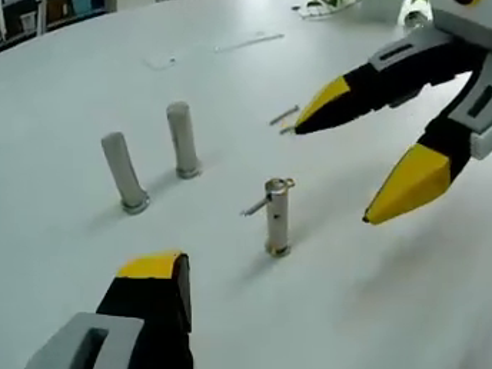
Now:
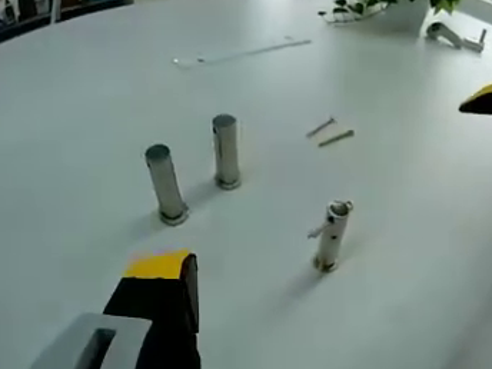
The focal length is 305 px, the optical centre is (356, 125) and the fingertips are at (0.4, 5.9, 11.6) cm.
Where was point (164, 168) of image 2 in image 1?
[121, 158]
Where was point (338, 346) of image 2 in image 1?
[290, 332]
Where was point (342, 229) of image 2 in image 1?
[285, 207]
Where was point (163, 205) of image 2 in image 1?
[124, 195]
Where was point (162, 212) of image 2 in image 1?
[123, 202]
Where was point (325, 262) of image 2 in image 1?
[277, 247]
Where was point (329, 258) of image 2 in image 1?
[279, 241]
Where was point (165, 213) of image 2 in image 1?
[126, 203]
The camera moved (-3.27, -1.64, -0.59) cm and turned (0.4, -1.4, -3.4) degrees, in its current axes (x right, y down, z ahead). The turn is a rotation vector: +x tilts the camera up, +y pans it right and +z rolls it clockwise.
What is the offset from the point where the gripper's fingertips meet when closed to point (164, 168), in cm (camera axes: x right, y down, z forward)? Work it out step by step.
In image 1: (121, 158)
Lens distortion: too large to triangulate
Depth ≈ 17.7 cm
Right of the camera ≈ -13.2 cm
Down from the camera ≈ 3.0 cm
From the fingertips = (right, down, depth) − fingertips = (-13.2, 3.0, 17.7) − (0.4, 5.9, 11.6) = (-13.6, -2.9, 6.1) cm
Between the fingers? no
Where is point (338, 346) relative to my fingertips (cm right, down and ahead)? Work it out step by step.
In image 1: (290, 332)
Lens distortion: too large to triangulate
Depth ≈ 15.5 cm
Right of the camera ≈ -1.2 cm
Down from the camera ≈ 14.0 cm
From the fingertips = (right, down, depth) − fingertips = (-1.2, 14.0, 15.5) − (0.4, 5.9, 11.6) = (-1.6, 8.1, 3.9) cm
Between the fingers? no
